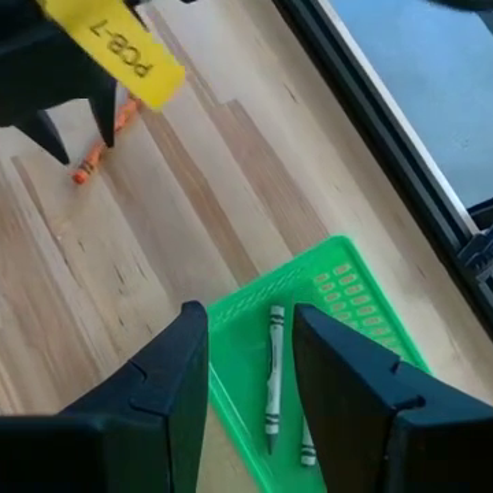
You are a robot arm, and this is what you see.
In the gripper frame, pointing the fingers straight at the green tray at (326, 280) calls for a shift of 6.1cm to the right and 6.4cm down.
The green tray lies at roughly 28.5cm from the camera.
